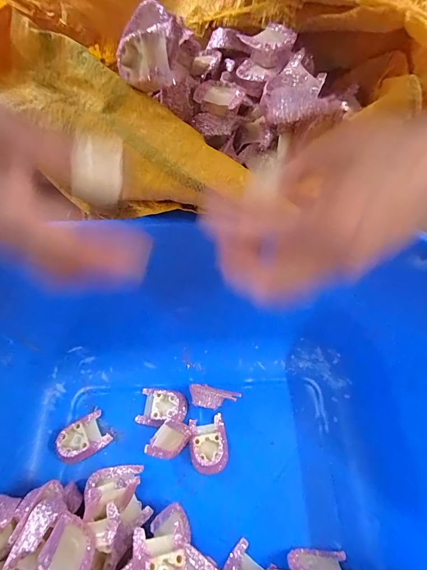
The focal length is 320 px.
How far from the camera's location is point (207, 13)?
331 millimetres

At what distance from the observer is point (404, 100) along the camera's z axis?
243 millimetres

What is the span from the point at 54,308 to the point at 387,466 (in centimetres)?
37.6

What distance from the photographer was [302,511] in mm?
327

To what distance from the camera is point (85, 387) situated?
1.250ft

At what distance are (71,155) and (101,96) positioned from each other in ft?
0.455

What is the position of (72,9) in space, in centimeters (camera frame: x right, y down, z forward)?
(-13.6, -26.4, 30.6)

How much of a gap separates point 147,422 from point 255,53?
1.324ft

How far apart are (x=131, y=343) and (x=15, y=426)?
0.462 feet

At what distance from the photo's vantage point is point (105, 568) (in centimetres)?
26.5

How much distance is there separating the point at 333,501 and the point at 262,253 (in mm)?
301

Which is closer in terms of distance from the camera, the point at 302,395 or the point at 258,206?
the point at 258,206

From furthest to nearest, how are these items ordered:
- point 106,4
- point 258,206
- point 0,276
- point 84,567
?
point 106,4
point 0,276
point 84,567
point 258,206

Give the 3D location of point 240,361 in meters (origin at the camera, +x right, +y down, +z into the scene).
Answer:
(0.033, 0.094, 0.392)

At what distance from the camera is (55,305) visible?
340 mm

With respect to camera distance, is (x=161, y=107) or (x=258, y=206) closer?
(x=258, y=206)

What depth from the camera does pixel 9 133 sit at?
0.144 meters

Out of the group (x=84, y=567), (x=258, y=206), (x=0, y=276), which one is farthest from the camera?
(x=0, y=276)

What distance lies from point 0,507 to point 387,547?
0.340 m

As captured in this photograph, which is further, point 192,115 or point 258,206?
point 192,115

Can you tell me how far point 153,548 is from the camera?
244mm

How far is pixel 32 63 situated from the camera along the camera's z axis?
291 millimetres

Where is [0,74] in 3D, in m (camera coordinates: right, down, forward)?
(-0.199, -0.196, 0.297)
